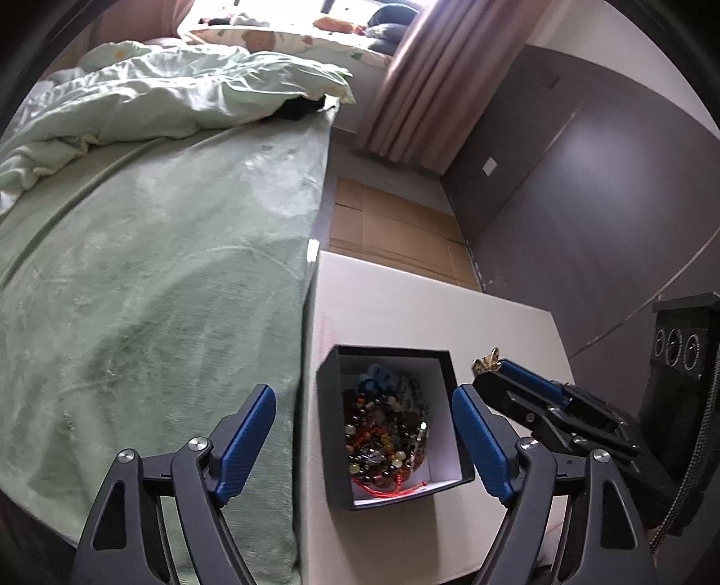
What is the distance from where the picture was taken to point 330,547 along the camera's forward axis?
0.157 metres

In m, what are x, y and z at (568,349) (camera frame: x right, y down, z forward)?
(0.644, 0.114, 0.686)

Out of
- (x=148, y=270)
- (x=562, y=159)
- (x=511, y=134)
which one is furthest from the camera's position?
(x=511, y=134)

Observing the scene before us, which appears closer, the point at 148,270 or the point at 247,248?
the point at 148,270

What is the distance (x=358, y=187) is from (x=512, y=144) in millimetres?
806

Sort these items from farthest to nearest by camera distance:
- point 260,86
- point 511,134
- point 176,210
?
point 511,134
point 260,86
point 176,210

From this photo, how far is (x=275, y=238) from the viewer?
12.03 inches

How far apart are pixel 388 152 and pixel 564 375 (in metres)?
1.507

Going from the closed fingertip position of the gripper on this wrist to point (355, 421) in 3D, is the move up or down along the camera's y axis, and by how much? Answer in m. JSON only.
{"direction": "down", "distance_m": 0.046}

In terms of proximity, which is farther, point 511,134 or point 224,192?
point 511,134

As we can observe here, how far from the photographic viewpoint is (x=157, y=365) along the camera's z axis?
18.4 cm

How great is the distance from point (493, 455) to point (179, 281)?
28.0cm

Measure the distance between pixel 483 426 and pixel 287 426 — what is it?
17.3 centimetres

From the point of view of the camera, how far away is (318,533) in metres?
0.161

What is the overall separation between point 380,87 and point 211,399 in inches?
61.50

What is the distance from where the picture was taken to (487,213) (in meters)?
1.177

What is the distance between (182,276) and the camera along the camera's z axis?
0.231 m

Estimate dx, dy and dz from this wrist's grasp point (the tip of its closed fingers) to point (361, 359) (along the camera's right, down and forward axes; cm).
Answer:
(0.0, 0.0, 7.6)

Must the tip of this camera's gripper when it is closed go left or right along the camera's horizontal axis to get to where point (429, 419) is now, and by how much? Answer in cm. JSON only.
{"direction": "right", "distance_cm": 6.1}

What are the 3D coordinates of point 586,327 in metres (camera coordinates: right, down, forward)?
(0.676, 0.045, 0.631)

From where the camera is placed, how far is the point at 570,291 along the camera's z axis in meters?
0.709

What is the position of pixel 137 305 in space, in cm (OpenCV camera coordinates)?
(-21.0, -0.7, 19.7)

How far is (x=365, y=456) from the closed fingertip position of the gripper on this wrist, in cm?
9.0

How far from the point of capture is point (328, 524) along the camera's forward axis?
16.8 cm

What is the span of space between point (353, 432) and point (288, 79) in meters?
0.713

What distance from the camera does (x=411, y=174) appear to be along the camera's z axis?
156.7 cm
